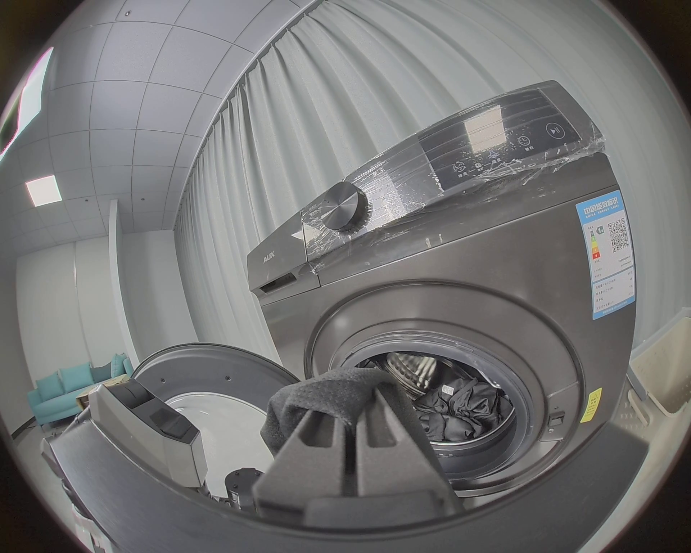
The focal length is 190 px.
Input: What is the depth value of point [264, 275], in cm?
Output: Around 34.3 centimeters
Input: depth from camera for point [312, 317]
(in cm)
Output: Around 29.8 centimeters
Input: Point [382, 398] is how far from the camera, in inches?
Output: Around 2.8 inches
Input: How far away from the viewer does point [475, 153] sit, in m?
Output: Around 0.131 meters
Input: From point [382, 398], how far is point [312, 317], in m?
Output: Around 0.239 meters
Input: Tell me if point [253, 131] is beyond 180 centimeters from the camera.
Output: No
